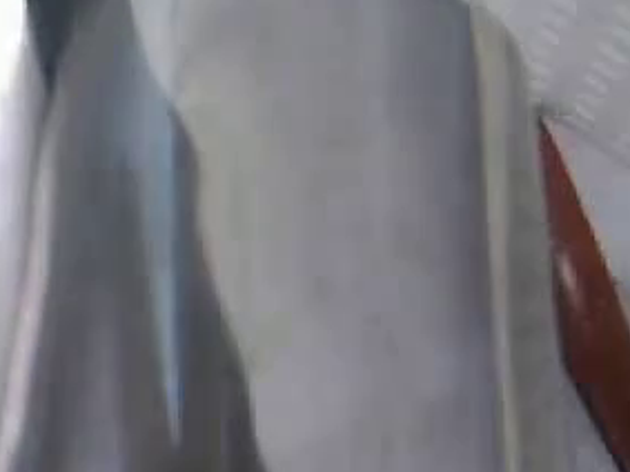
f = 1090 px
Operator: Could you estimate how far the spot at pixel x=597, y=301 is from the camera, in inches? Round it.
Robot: Around 8 in
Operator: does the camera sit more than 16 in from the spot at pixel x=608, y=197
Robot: No
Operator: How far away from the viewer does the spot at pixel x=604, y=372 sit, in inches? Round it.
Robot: Around 8 in
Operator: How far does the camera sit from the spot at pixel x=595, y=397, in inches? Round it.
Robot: Around 8 in
